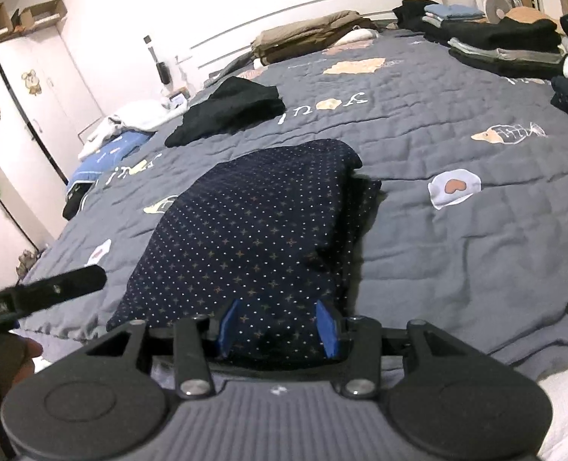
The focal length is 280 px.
Prompt: From the surface at <253, 16>, how far is the surface at <95, 122>? Reply in plain English.
Response: The Euclidean distance from the surface at <253, 16> to the surface at <95, 122> measures 1.6 m.

Prompt: Distance from camera to the surface at <95, 122>: does it exceed 0.84 m? (Y/N)
Response: Y

Prompt: please estimate depth for the surface at <253, 16>
Reply in plain English.
Response: The camera is separated from the surface at <253, 16> by 1.4 m.

Prompt: camera to the surface at <76, 101> distance pls
Reply in plain English.
Response: The range from the camera to the surface at <76, 101> is 1.7 m.

Prompt: I need to know which is nearer the camera, the surface at <462, 274> or the surface at <296, 35>. Reply in plain English.
Response: Weighing the surface at <462, 274> against the surface at <296, 35> for camera distance, the nearer is the surface at <462, 274>.

